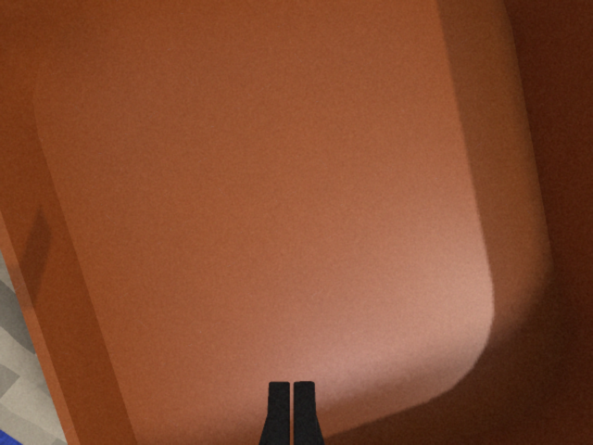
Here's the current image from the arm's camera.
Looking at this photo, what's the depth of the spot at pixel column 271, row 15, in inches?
10.2 in
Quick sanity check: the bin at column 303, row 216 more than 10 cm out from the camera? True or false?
true
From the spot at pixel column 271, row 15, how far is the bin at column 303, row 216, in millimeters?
108 mm
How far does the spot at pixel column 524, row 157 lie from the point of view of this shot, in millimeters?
296 mm
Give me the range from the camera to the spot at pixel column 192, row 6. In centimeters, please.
25.2 cm
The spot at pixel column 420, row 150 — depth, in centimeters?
28.3 cm
